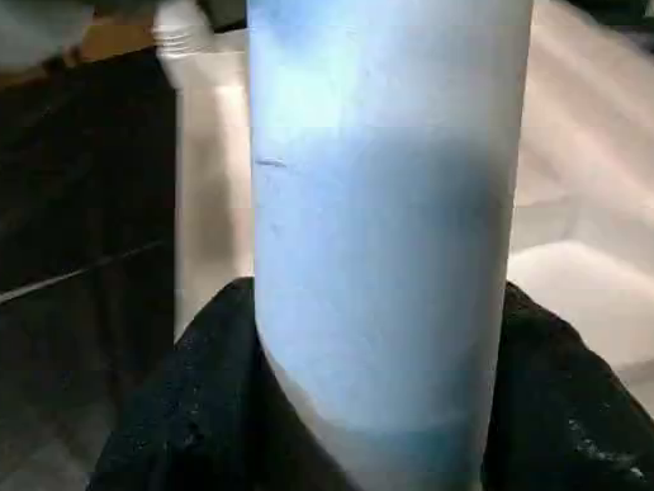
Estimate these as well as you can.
How much distance separates the camera from point <593, 482>?
approx. 6.4 centimeters
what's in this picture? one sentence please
a close-up of a smooth, pale cylinder held between dark gripper fingers, with some whitish plastic-looking things and a dark area behind it.
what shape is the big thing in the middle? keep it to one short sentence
it's a cylinder.
Compute the depth of the point at <384, 198> in camera coordinates.
approx. 6.7 centimeters
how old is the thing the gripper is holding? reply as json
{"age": null, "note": "can't tell how old it is from a photo"}
